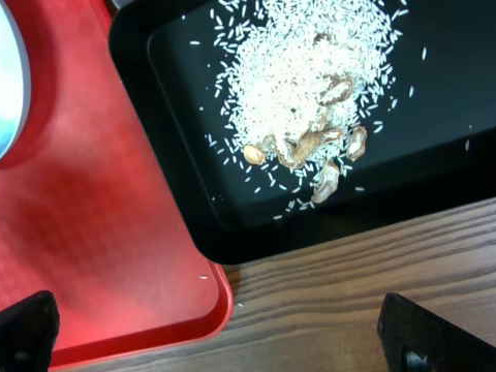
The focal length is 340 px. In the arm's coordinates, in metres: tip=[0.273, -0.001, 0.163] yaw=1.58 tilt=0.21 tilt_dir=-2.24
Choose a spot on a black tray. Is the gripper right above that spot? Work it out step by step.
Black tray: at (482, 81)
Where the gripper would land: (256, 167)
Error right in the picture ≈ 0.141 m
Error up in the picture ≈ 0.064 m
Picture right, in the arm's axes = (cos(yaw), sin(yaw)) = (cos(1.58), sin(1.58)) = (-0.009, 1.000)
Picture up, in the arm's axes = (-sin(yaw), cos(yaw)) = (-1.000, -0.009)
Move = error right × picture right + error up × picture up = 0.141 × (-0.009, 1.000) + 0.064 × (-1.000, -0.009) = (-0.065, 0.140) m
New position = tip + move = (0.273, -0.001) + (-0.065, 0.140) = (0.208, 0.139) m
Distance to move = √((-0.065)² + 0.140²) = 0.154 m
Lined up (within 0.02 m)? 0.154 ≥ 0.02, so no
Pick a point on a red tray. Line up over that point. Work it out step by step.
Red tray: at (61, 223)
Where the gripper would land: (256, 167)
Error right in the picture ≈ -0.179 m
Error up in the picture ≈ -0.062 m
Picture right, in the arm's axes = (cos(yaw), sin(yaw)) = (cos(1.58), sin(1.58)) = (-0.009, 1.000)
Picture up, in the arm's axes = (-sin(yaw), cos(yaw)) = (-1.000, -0.009)
Move = error right × picture right + error up × picture up = -0.179 × (-0.009, 1.000) + (-0.062) × (-1.000, -0.009) = (0.064, -0.178) m
New position = tip + move = (0.273, -0.001) + (0.064, -0.178) = (0.337, -0.179) m
Distance to move = √(0.064² + (-0.178)²) = 0.189 m
Lined up before moving (within 0.02 m)? 0.189 ≥ 0.02, so no
